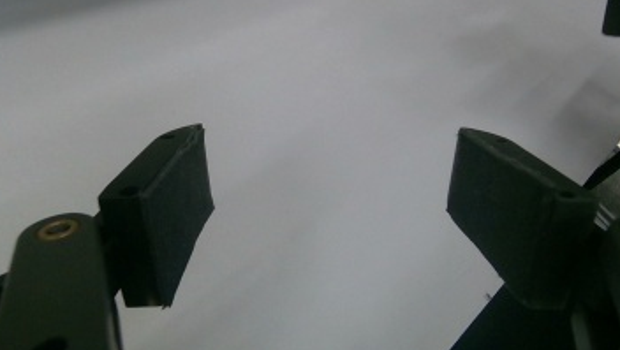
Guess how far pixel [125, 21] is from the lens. Roughly 21.2 centimetres from the viewpoint.
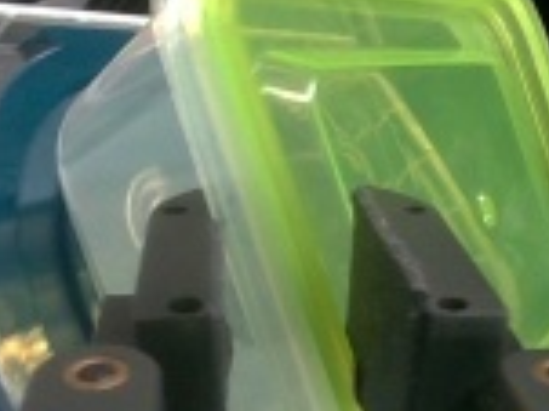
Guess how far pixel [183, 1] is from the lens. Roughly 12.0 centimetres from the viewpoint.
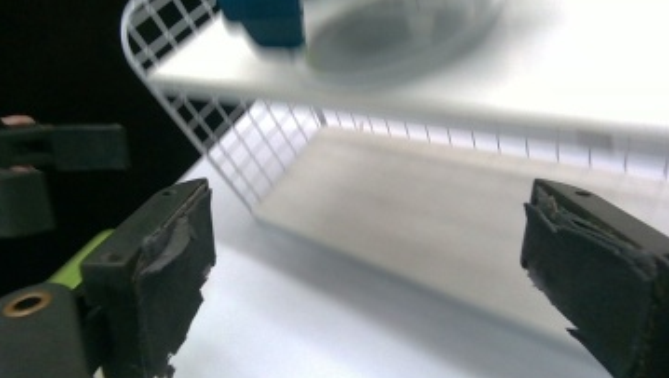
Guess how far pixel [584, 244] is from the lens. Roughly 7.6 centimetres from the viewpoint.
